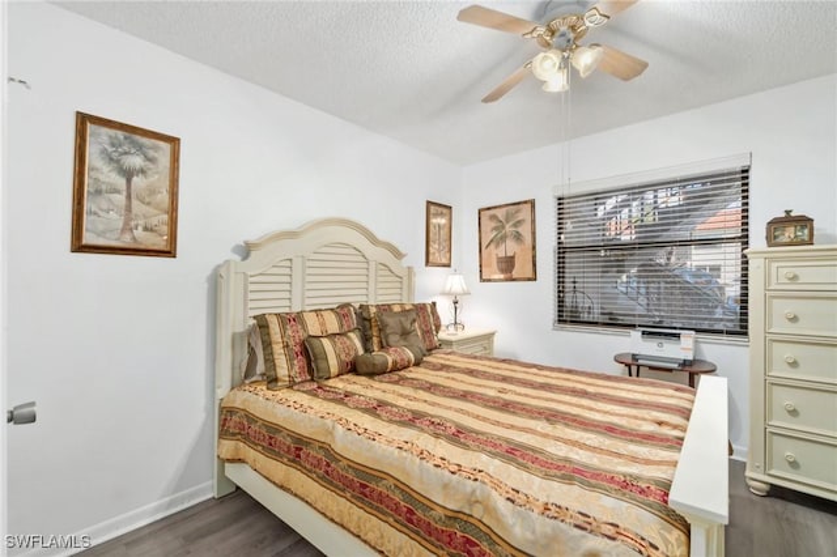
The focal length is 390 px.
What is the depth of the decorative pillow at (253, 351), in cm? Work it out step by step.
Edge pixels: (255, 322), (250, 381)
Real size ≈ 36.8 cm
Size in the image = √((255 − 250)² + (381 − 322)²) = 59 px
Distance from the camera = focal length × real size ÷ size in the image = 390 × 36.8 ÷ 59 = 243.3 cm
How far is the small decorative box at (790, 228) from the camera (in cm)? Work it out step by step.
Edge pixels: (765, 228), (813, 228)
Real size ≈ 28.6 cm
Size in the image = 813 − 765 = 48 px
Distance from the camera = focal length × real size ÷ size in the image = 390 × 28.6 ÷ 48 = 232.4 cm
